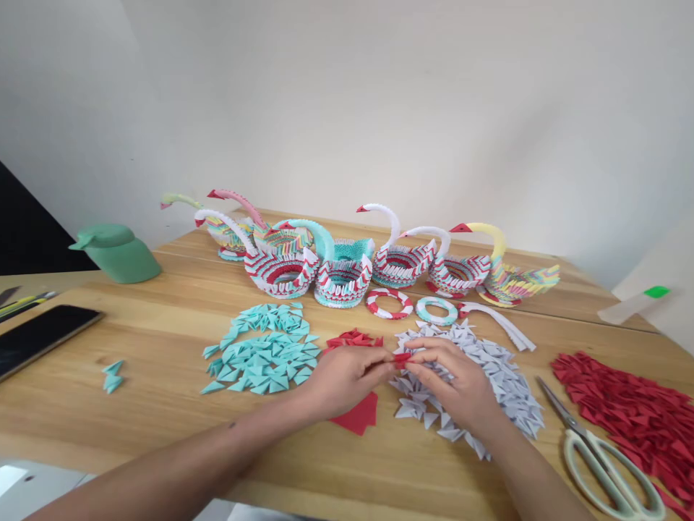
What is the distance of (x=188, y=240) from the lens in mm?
626

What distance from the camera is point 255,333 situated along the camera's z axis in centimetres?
38.6

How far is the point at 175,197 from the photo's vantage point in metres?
0.526

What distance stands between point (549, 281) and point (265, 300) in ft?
1.937

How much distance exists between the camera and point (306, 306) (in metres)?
0.446

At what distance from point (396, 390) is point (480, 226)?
16.26 inches

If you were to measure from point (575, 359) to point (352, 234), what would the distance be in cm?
62.4

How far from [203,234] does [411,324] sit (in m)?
0.629

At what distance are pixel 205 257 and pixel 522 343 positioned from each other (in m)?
0.714

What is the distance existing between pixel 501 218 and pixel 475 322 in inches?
19.54

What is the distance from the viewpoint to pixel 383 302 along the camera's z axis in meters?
0.464

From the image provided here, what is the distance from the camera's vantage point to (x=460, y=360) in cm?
24.7

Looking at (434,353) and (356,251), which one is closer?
(434,353)

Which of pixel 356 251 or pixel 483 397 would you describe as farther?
pixel 356 251

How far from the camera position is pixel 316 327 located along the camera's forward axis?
0.405m

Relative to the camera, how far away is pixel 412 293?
54.1cm

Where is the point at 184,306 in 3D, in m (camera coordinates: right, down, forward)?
(-0.285, 0.107, 0.417)

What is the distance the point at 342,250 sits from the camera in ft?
1.874

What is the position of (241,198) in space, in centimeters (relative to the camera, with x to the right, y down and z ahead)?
(-21.4, -16.8, 47.7)

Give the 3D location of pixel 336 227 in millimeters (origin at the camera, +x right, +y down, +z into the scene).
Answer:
(-32, -144, 755)

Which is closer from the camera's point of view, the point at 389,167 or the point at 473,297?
the point at 473,297

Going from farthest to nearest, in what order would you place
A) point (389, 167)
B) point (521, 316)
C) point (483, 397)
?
point (389, 167) > point (521, 316) > point (483, 397)

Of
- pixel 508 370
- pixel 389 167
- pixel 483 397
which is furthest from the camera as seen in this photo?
pixel 389 167
